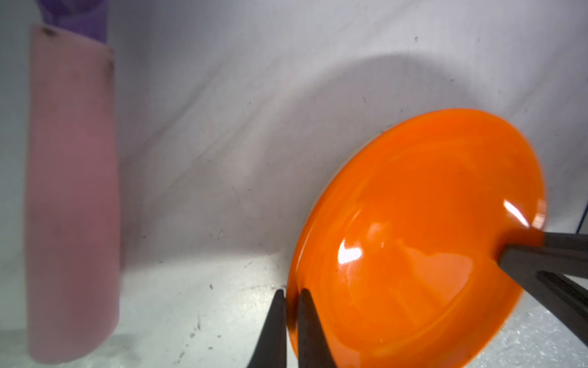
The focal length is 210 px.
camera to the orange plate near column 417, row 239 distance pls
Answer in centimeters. 11.8 cm
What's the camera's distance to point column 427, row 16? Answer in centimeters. 10.5 cm
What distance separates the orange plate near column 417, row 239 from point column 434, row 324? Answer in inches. 2.4 in
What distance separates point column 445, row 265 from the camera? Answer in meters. 0.128 m
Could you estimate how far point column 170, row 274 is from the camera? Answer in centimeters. 10.1 cm
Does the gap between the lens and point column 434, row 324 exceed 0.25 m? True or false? False
